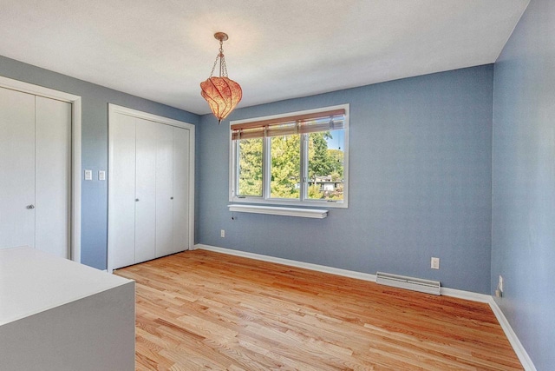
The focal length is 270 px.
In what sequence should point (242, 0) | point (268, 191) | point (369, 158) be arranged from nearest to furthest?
point (242, 0) → point (369, 158) → point (268, 191)

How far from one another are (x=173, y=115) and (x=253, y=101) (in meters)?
1.31

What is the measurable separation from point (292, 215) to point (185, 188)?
191 cm

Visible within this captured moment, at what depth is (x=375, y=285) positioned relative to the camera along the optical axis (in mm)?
3012

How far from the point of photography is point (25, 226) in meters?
2.74

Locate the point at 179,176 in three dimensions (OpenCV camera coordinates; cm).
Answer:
(-156, -14, 430)

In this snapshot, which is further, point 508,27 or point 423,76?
point 423,76

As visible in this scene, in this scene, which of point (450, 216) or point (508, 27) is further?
point (450, 216)

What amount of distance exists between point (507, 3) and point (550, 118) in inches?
33.3

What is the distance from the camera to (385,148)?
3.09 m

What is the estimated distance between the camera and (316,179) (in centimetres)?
360

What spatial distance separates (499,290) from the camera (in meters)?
2.31

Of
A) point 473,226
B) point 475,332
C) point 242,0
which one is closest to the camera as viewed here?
point 242,0

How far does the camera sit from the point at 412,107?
2934mm

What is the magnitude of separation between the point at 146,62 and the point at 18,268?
2206 mm

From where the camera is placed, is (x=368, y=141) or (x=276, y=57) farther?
(x=368, y=141)

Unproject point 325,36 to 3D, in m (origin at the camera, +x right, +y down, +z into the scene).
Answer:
(0.38, -1.18, 2.14)

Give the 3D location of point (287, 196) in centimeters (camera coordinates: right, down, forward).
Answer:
(14, 16, 382)

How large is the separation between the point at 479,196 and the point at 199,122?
13.2ft

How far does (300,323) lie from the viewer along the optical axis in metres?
2.20

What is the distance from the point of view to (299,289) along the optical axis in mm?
2887

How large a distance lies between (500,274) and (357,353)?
1.47m

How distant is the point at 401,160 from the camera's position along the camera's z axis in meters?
3.00
